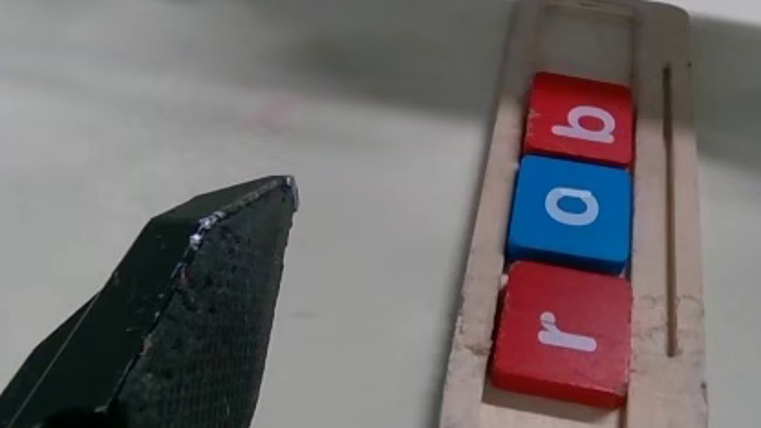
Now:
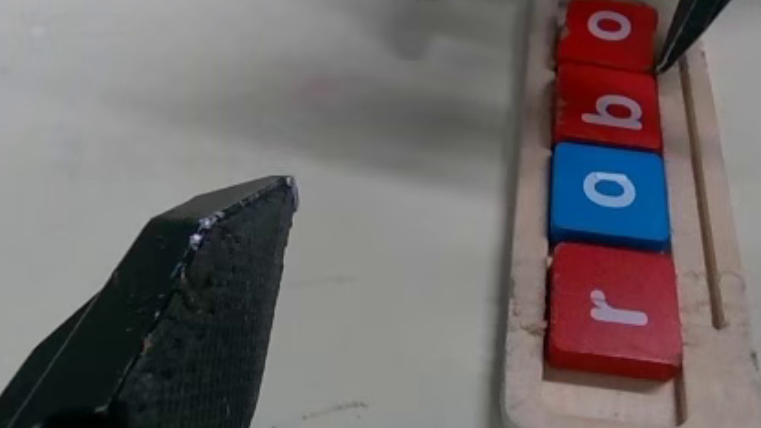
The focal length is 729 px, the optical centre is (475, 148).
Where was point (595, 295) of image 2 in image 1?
[545, 317]
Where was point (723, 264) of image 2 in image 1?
[680, 280]
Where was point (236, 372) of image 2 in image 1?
on the gripper
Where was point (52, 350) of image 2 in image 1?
on the gripper
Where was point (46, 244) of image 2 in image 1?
out of view
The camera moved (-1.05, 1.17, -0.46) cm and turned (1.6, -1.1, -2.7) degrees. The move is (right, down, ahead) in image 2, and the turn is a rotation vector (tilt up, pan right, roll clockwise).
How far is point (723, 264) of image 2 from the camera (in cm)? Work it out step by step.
Match in image 1: (680, 280)
Lens distortion: small
Without the rotation = (680, 280) rotated by (-1.6, 1.1, 2.7) degrees = (689, 312)
Parallax in y = 312 - 264 = 48 px
Pixels from centre = 312 - 148 = 164 px
Depth = (focal length * move down - pixels from centre * move ahead) / parallax = (729 * 1.17 - 164 * (-0.46)) / 48 = (852.93 - (-75.44)) / 48 = 928.37 / 48 = 19.3 cm
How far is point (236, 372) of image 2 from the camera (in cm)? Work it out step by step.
Match in image 1: it moves with the camera, so can't triangulate
Depth: about 7.9 cm
